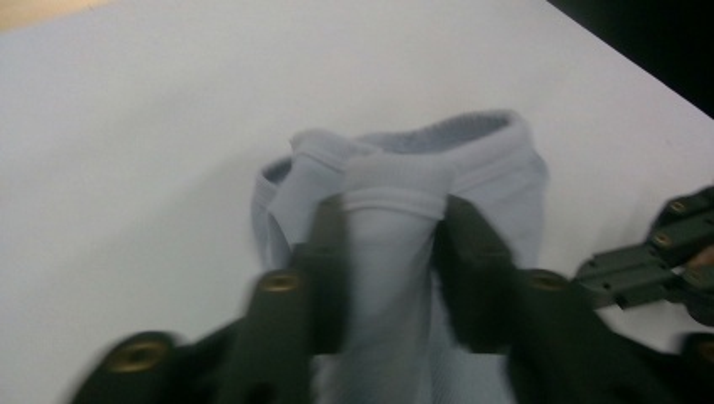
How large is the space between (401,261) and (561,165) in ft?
0.902

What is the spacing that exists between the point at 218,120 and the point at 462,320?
22.2 cm

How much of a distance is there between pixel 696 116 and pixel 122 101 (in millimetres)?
540

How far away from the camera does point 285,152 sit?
24.8cm

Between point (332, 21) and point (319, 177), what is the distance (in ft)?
0.738

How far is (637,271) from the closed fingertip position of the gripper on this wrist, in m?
0.139

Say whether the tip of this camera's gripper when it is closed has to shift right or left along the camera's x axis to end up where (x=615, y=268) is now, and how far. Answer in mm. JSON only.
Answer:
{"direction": "right", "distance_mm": 113}

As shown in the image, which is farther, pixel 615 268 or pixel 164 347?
pixel 615 268

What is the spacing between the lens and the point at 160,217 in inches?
8.22

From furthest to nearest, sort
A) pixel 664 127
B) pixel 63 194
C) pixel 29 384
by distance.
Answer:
1. pixel 664 127
2. pixel 63 194
3. pixel 29 384

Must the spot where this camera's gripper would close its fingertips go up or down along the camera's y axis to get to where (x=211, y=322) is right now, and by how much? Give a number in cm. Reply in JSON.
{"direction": "down", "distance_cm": 5.6}

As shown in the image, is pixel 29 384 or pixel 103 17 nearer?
pixel 29 384

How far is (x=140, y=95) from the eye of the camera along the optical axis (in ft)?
0.793

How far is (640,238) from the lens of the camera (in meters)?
0.292

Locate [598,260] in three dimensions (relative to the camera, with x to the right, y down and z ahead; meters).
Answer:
(0.118, 0.028, 0.178)

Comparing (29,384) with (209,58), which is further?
(209,58)

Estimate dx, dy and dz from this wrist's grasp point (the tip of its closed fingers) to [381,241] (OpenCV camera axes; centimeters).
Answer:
(-0.4, 0.2, -2.5)

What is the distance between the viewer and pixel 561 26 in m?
0.406

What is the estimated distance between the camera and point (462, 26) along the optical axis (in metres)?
0.362

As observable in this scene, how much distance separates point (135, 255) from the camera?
197 mm

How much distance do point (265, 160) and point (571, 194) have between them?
0.791 ft

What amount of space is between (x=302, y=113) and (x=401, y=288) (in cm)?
20.4

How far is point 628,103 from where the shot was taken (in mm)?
370

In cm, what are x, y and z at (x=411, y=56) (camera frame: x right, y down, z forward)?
(4.8, -13.0, 32.4)

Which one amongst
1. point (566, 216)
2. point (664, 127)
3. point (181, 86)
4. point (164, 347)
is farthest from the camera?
point (664, 127)

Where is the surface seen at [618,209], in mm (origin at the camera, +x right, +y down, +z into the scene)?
(216, 6, 300)

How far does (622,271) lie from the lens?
17.2 centimetres
